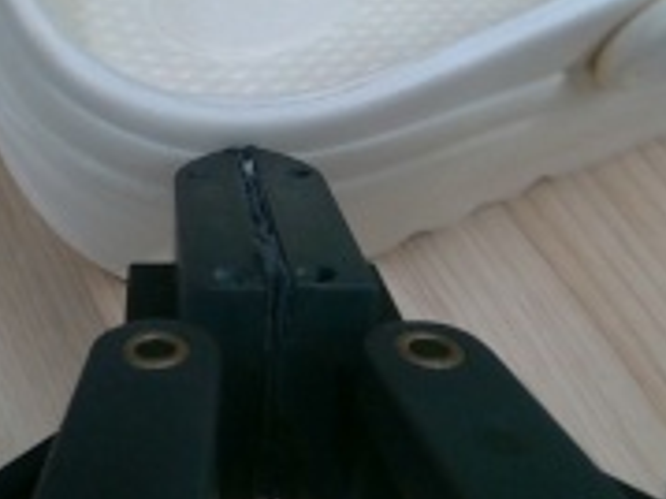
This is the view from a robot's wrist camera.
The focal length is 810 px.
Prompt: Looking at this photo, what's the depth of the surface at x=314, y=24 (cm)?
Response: 17 cm.

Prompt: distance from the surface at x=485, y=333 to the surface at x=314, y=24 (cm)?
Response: 7 cm.

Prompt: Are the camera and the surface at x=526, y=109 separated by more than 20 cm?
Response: Nope.

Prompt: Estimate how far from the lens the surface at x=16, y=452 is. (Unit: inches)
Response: 5 in.

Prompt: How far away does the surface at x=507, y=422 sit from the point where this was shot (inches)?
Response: 3 in.

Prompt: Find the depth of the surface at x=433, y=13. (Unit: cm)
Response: 18 cm.

